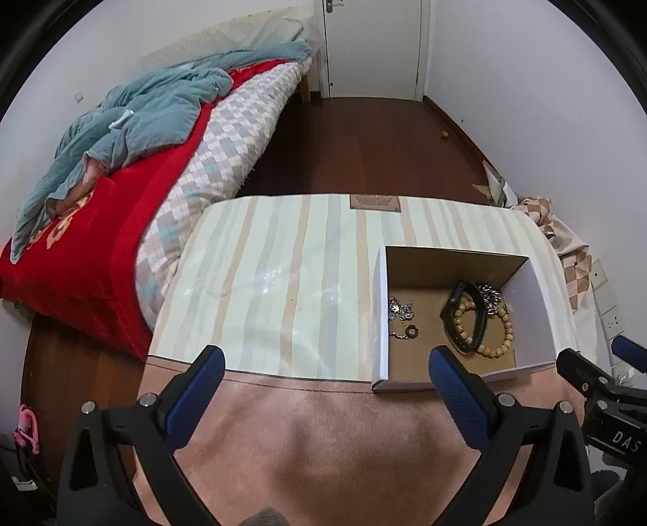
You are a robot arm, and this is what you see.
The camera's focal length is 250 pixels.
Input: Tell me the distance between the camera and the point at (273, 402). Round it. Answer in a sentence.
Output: The camera is 21 cm from the point at (273, 402).
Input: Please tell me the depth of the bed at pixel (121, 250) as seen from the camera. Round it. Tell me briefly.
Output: Roughly 26 cm from the viewpoint.
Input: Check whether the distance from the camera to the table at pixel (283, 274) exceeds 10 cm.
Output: yes
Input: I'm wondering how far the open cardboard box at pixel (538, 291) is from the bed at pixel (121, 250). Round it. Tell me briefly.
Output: Best guess: 52 cm.
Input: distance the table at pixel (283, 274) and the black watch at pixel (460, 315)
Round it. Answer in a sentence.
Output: I get 21 cm.
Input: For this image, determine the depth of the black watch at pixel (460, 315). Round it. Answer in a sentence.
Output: It's roughly 24 cm from the lens.
